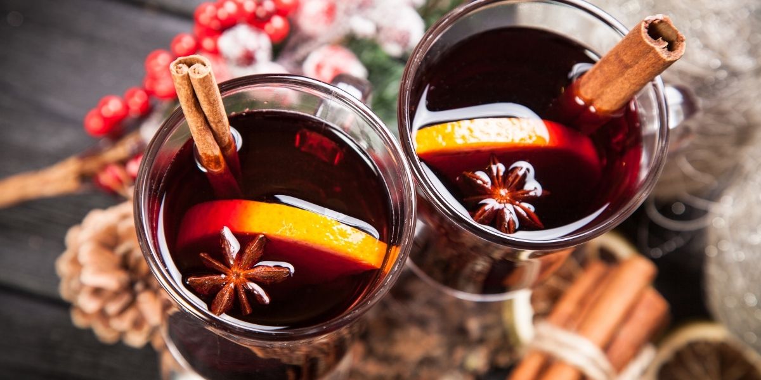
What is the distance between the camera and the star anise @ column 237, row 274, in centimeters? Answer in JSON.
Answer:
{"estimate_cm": 25.2}
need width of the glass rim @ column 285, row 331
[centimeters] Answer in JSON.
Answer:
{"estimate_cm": 7.4}
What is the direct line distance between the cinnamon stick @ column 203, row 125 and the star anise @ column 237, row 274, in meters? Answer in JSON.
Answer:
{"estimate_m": 0.044}
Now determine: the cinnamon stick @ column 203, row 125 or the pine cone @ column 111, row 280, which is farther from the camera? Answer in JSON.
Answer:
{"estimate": "pine cone"}
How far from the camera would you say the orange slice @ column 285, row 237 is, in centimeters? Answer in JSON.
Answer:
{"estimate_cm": 25.4}
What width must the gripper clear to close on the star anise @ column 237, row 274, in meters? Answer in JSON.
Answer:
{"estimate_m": 0.026}
